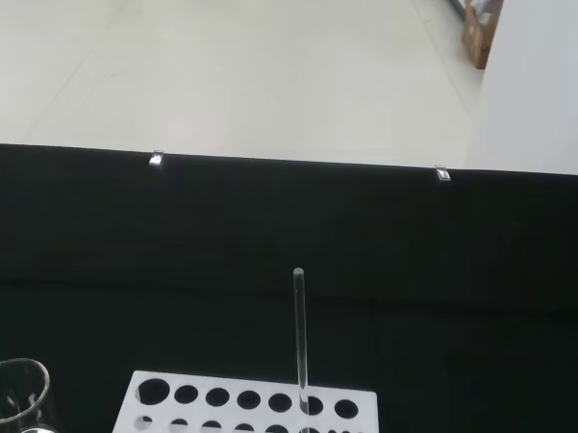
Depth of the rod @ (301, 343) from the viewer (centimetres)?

48.3

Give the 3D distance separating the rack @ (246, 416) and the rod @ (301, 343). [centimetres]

9.2

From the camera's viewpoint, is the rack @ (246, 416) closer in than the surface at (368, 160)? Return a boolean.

True

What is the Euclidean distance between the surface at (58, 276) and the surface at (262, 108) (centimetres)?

194.6

